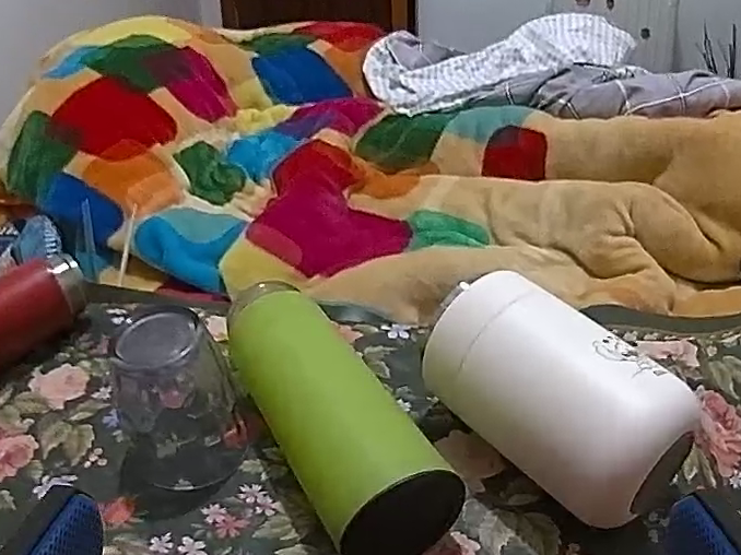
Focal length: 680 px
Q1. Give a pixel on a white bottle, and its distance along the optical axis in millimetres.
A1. x=559, y=400, 293 mm

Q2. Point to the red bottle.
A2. x=18, y=313

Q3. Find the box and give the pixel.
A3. not in view

